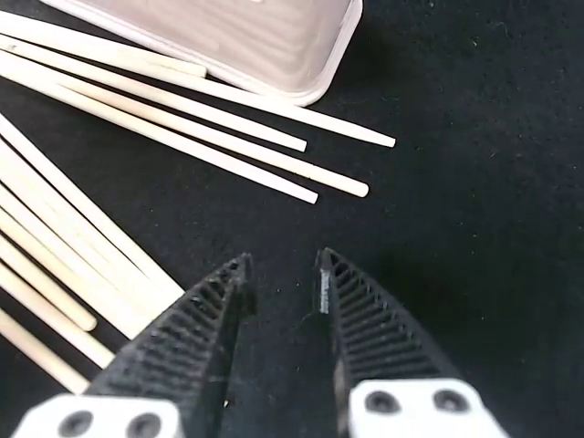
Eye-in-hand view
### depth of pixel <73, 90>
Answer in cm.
17.3 cm

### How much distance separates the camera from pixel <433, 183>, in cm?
17.9 cm

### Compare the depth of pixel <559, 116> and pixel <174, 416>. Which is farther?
pixel <559, 116>

